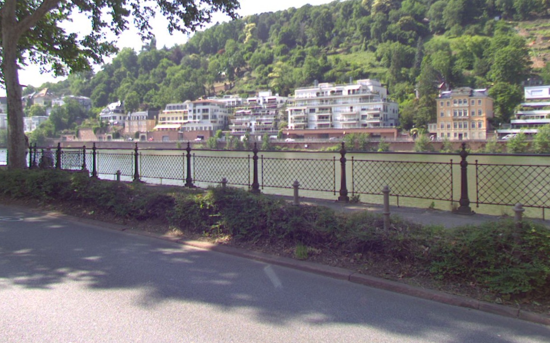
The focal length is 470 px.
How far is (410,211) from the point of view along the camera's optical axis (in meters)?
9.55

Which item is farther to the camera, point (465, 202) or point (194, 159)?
point (194, 159)

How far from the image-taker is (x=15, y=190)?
36.7ft

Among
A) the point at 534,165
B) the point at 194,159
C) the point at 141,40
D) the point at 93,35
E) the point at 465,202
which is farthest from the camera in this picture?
the point at 93,35

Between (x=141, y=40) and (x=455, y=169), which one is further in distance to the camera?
(x=141, y=40)

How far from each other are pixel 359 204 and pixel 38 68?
25.7 m

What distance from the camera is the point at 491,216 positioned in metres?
8.98

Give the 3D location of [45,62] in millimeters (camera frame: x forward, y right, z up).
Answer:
(28412, -14558, 6670)

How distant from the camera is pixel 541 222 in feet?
27.3

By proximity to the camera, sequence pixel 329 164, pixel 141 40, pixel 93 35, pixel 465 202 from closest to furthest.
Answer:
pixel 465 202
pixel 329 164
pixel 141 40
pixel 93 35

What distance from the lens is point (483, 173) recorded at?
29.7 ft

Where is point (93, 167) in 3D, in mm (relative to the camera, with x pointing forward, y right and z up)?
(16522, -6514, 133)

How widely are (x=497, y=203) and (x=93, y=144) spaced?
13.1 m

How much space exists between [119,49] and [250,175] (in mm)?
17268

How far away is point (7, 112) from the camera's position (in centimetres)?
1575

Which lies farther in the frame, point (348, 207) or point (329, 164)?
point (329, 164)

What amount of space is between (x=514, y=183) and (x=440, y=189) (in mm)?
1237

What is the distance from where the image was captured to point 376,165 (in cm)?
1013

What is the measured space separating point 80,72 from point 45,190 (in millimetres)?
19635

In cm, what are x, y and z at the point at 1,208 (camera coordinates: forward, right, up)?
(1057, -634, -84)

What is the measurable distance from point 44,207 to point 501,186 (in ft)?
30.2

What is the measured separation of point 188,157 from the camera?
13.5 meters

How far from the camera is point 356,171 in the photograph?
10530mm
